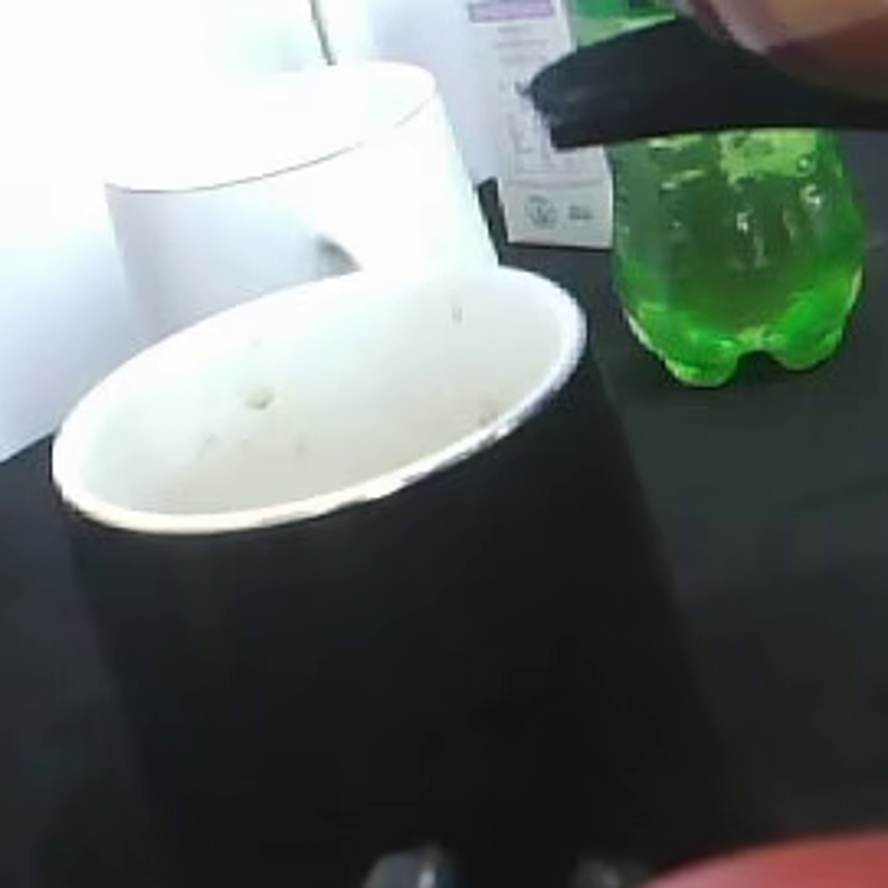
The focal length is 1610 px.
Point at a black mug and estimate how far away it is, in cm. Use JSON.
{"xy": [375, 578], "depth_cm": 19.9}
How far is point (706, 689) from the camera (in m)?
0.281
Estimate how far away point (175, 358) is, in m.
0.254
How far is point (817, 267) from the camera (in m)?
0.377
